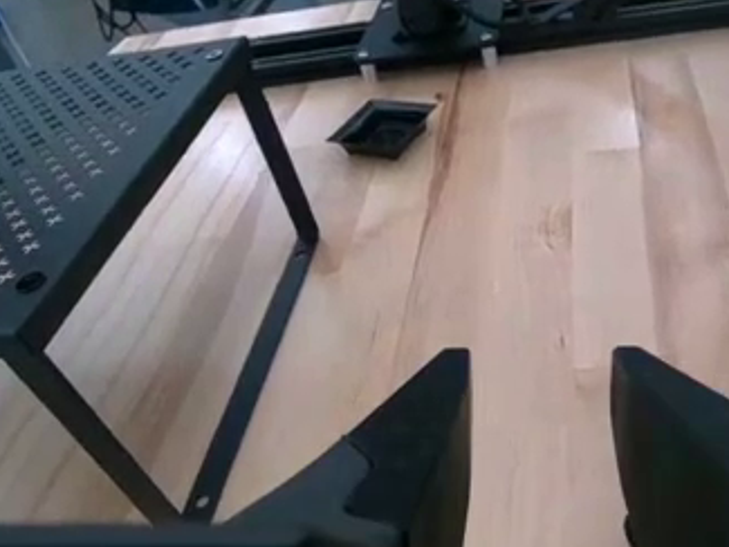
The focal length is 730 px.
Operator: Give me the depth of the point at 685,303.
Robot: about 34.9 cm
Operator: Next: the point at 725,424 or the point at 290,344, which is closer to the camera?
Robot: the point at 725,424
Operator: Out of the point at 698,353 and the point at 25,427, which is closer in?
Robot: the point at 698,353
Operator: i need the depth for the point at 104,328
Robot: about 47.0 cm
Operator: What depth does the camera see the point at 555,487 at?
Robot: about 29.6 cm
